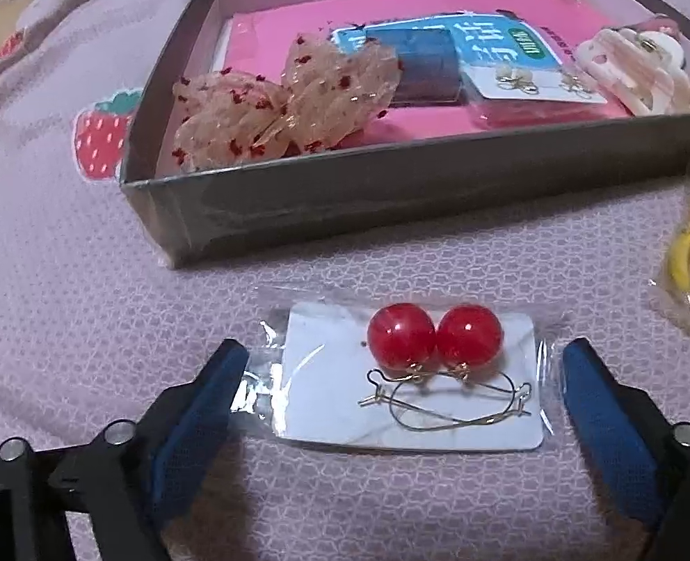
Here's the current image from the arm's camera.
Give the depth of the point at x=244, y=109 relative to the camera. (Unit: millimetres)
137 millimetres

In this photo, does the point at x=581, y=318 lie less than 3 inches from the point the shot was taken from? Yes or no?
no

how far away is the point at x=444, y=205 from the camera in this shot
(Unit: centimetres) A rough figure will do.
14 centimetres

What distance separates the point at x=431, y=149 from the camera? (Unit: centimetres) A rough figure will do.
11 centimetres

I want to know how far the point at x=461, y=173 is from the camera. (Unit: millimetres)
125 millimetres

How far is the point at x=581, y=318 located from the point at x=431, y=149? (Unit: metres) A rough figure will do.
0.07 metres

